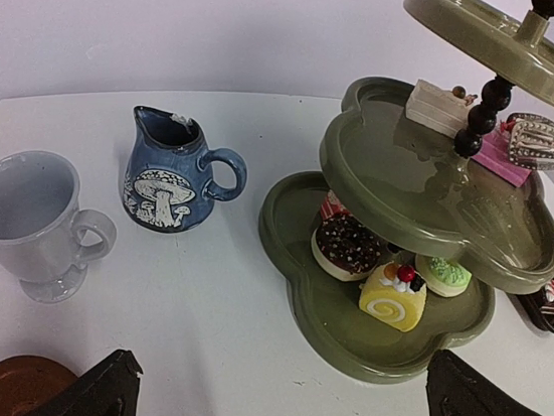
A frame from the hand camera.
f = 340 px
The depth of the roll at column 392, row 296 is 27cm.
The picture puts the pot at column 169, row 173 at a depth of 28cm.
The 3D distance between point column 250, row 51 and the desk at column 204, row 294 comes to 39cm.
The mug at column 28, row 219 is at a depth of 22cm.
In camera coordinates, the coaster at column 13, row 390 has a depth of 17cm.
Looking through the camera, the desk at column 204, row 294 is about 28cm away.
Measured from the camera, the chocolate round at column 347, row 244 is 32cm away.
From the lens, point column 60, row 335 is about 22cm away.
